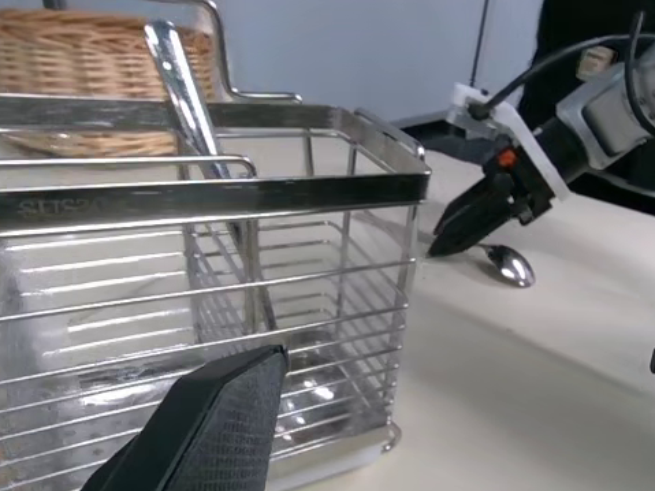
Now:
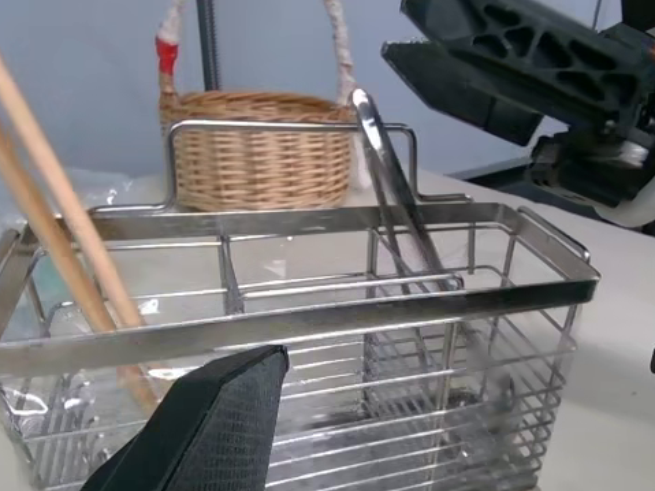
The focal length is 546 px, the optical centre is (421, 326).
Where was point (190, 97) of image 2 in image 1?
[10, 14]
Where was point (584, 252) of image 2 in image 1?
[413, 143]
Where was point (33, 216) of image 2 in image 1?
out of view
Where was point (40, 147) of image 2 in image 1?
out of view
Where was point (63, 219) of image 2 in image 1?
out of view
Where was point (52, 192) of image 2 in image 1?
out of view
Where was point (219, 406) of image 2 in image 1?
on the gripper
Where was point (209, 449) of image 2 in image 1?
on the gripper
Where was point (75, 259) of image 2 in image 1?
out of view
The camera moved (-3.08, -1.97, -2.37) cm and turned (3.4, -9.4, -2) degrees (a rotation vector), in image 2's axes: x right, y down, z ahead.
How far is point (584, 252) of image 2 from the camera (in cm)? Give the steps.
Match in image 1: (413, 143)
Lens distortion: small
With the camera's turn undone = (413, 143) rotated by (-3.4, 9.4, 2) degrees = (508, 178)
Shift in x = 508 − 584 = -76 px
Pixels from centre = 508 − 421 = 87 px
Depth = (focal length × move right − pixels from centre × move ahead) ÷ shift = (546 × (-3.08) − 87 × (-2.37)) ÷ (-76) = (-1681.68 − (-206.19)) ÷ (-76) = -1475.49 ÷ (-76) = 19.4 cm
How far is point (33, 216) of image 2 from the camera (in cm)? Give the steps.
Match in image 1: out of view, so can't triangulate
Depth ≈ 17.8 cm
